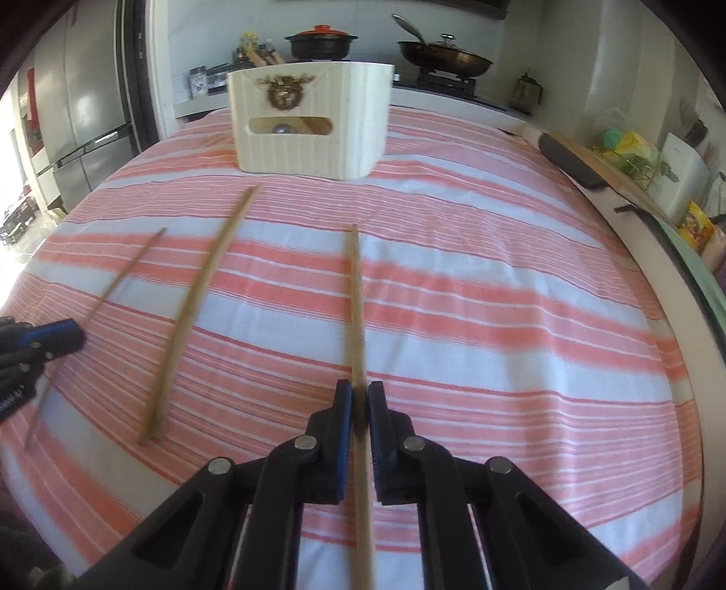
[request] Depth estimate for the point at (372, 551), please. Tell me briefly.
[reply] That's 82mm.
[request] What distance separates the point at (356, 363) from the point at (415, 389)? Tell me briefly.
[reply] Somewhere around 32mm.
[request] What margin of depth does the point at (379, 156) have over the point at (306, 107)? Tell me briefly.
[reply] Roughly 96mm.
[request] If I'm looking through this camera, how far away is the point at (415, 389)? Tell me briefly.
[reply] About 133mm.
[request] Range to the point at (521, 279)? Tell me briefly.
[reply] The point at (521, 279) sits about 186mm away.
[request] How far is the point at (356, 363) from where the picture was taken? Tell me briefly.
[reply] 137mm.
